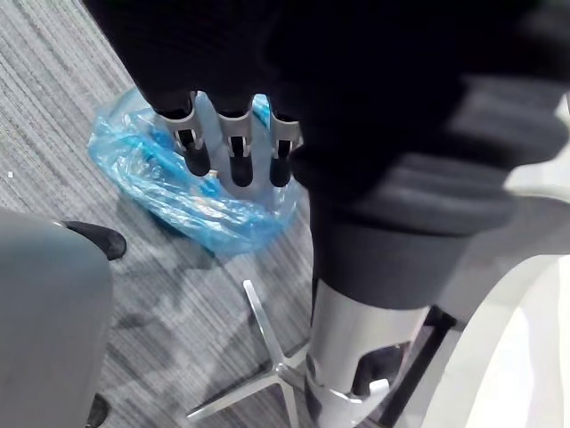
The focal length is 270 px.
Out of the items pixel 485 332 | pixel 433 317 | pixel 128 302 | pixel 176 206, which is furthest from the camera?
pixel 433 317

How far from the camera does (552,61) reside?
0.038m

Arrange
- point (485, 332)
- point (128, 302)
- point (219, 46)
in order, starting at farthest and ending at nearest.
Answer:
point (128, 302), point (485, 332), point (219, 46)

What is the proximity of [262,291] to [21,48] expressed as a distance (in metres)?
0.660

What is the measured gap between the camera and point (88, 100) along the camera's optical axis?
19.83 inches

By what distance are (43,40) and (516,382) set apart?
2.571 feet

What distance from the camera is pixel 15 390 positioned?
0.127 m

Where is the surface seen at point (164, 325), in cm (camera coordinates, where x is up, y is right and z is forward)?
(-21.7, -27.0, 56.3)

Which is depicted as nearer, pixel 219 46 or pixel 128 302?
pixel 219 46

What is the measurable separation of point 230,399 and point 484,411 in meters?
0.601

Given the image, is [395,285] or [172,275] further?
[172,275]

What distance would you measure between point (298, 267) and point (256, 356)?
24.5 centimetres

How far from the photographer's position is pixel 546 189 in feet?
1.414

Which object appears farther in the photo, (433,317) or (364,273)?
(433,317)

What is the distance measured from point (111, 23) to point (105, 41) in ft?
2.092

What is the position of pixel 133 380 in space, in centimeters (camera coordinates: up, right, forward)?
(-31.3, -31.7, 53.1)

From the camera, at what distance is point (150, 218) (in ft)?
1.823

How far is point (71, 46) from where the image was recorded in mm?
491

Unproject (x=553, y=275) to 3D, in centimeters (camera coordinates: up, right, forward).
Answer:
(-4.0, 20.0, 20.5)

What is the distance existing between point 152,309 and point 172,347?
0.093 metres

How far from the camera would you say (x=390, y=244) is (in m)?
0.056

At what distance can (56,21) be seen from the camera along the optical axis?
18.88 inches

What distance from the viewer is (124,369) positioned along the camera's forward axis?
1.719 ft
